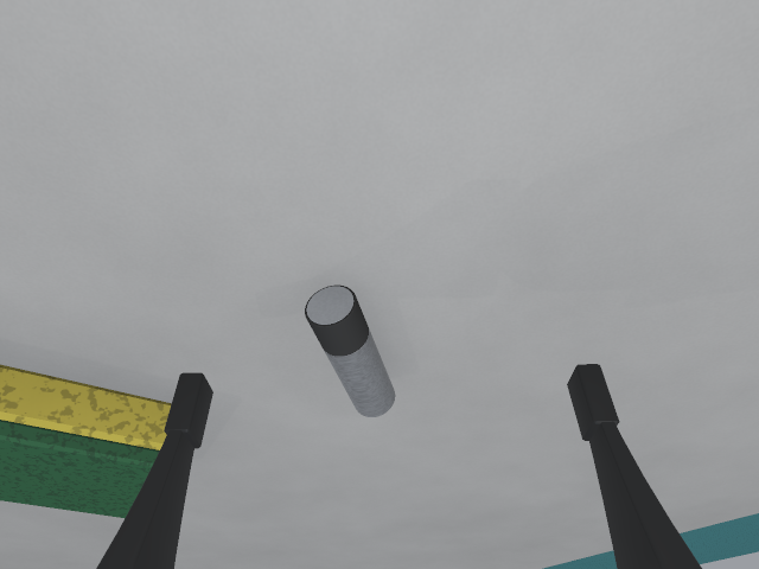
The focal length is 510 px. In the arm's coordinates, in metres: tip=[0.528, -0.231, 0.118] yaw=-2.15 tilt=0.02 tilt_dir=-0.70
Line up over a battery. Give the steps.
Battery: pixel (350, 349)
Going straight down, the gripper lands at: (387, 316)
Offset right in the picture ≈ -0.010 m
Offset up in the picture ≈ 0.003 m
Picture right, in the arm's axes = (cos(yaw), sin(yaw)) = (cos(-2.15), sin(-2.15)) = (-0.547, -0.837)
Picture up, in the arm's axes = (-sin(yaw), cos(yaw)) = (0.837, -0.547)
Move = offset right × picture right + offset up × picture up = -0.010 × (-0.547, -0.837) + 0.003 × (0.837, -0.547) = (0.008, 0.007) m
New position = tip + move = (0.528, -0.231) + (0.008, 0.007) = (0.536, -0.224) m
Length of the move = √(0.008² + 0.007²) = 0.011 m
Lined up to begin with (within 0.02 m)? 0.011 < 0.02, so yes
